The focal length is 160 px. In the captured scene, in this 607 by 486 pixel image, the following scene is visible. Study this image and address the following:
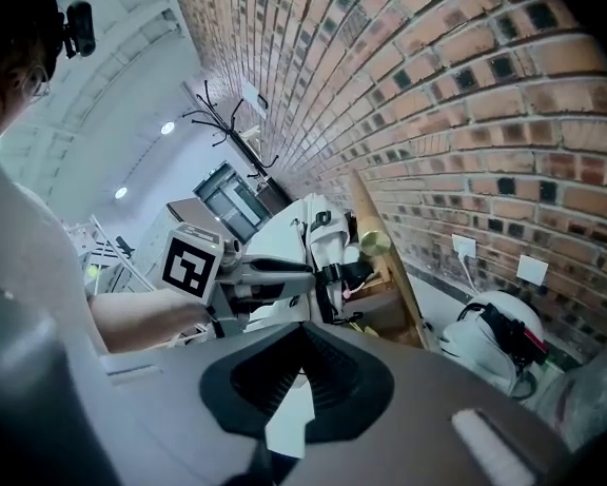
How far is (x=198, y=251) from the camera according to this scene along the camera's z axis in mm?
144

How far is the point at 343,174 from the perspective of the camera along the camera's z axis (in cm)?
83.3

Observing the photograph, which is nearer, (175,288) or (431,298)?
(175,288)

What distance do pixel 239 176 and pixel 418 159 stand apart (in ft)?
19.254

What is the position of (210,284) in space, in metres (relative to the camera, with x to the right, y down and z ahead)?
(-0.099, 0.043, 0.152)

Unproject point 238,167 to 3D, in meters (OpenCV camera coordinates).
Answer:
(-2.273, -2.667, 5.060)

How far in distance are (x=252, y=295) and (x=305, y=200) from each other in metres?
0.305

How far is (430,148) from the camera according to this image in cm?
32.1

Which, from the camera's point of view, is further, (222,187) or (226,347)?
(222,187)

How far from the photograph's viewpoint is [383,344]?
0.221 ft

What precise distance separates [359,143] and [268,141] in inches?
51.18

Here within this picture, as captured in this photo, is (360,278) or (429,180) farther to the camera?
(429,180)

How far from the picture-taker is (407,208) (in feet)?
1.908

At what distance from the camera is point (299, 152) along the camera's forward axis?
108.4 centimetres

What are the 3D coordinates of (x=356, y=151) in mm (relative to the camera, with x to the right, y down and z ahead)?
(222, -387, 596)

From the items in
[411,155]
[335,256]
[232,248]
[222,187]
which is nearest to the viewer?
[232,248]

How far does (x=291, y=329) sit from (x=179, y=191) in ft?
20.796

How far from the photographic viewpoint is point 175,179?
4298 millimetres

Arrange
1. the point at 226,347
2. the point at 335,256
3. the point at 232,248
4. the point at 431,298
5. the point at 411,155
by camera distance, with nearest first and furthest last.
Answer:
1. the point at 226,347
2. the point at 232,248
3. the point at 335,256
4. the point at 411,155
5. the point at 431,298

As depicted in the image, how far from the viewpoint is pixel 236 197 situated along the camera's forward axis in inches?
210.79

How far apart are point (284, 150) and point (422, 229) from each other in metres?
1.257

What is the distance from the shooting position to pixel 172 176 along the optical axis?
4.209 m

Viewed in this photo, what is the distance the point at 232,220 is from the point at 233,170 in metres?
1.814
